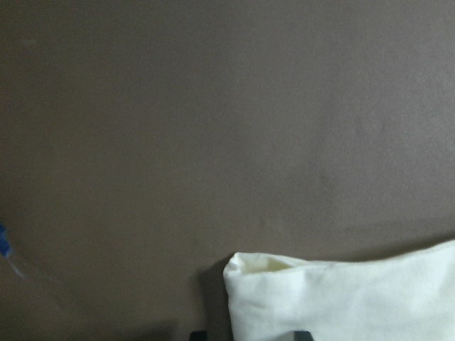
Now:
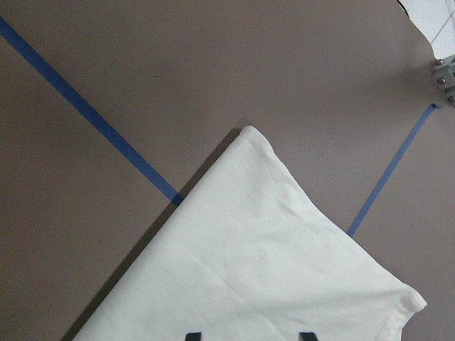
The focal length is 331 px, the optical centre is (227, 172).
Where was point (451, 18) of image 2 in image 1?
out of view
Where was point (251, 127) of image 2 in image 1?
out of view
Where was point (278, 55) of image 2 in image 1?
out of view
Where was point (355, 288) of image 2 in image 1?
out of view
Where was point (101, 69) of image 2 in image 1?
out of view
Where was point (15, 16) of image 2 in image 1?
out of view
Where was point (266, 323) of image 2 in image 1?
out of view
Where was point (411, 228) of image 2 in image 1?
out of view
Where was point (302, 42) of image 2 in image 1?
out of view
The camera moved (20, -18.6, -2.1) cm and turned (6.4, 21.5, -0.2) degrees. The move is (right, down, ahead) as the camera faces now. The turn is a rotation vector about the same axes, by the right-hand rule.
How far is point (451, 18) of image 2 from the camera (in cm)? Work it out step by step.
In image 1: out of view, so can't triangulate
Estimated depth ≈ 67.0 cm
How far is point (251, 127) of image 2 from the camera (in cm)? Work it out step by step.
In image 1: out of view, so can't triangulate
Estimated depth ≈ 32.6 cm
